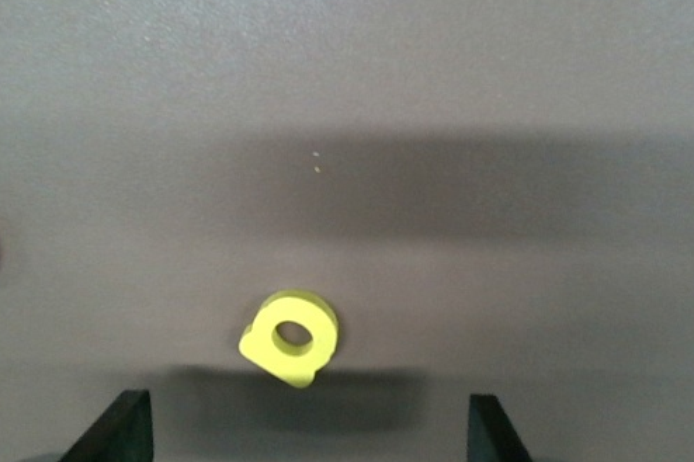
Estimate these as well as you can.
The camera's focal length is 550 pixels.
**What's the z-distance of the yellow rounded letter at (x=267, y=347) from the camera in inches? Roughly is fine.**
I'd say 6 inches.

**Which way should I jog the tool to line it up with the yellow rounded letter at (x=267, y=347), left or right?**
Looks like left.

